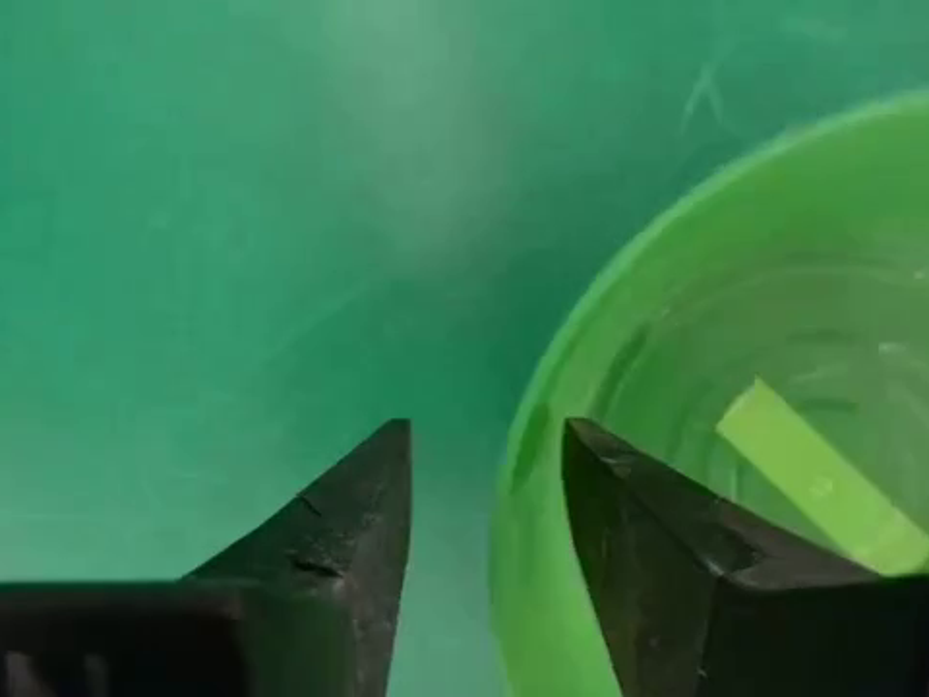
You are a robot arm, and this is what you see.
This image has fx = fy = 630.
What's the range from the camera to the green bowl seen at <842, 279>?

roughly 12.0 cm

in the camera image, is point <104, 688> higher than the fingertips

no

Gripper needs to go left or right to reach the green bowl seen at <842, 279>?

right

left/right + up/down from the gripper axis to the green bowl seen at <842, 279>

right 6.8 cm, up 2.6 cm

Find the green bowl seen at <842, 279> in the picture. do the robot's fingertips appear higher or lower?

lower

